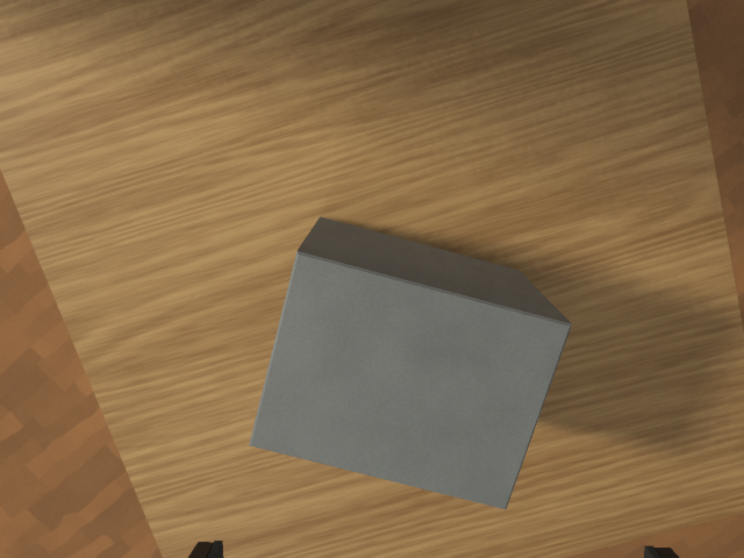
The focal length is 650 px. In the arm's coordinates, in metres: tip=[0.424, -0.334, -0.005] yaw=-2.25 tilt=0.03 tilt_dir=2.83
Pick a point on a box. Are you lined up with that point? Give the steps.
Box: pixel (408, 364)
Spot straight below the gripper: (413, 410)
Offset right in the picture ≈ -0.003 m
Offset up in the picture ≈ 0.016 m
Picture right, in the arm's axes = (cos(yaw), sin(yaw)) = (cos(-2.25), sin(-2.25)) = (-0.628, -0.778)
Picture up, in the arm's axes = (-sin(yaw), cos(yaw)) = (0.778, -0.628)
Move = offset right × picture right + offset up × picture up = -0.003 × (-0.628, -0.778) + 0.016 × (0.778, -0.628) = (0.014, -0.008) m
Target = tip + move = (0.424, -0.334) + (0.014, -0.008) = (0.438, -0.342) m
Distance to move = √(0.014² + (-0.008)²) = 0.016 m
Lined up (within 0.02 m)? 0.016 < 0.02, so yes
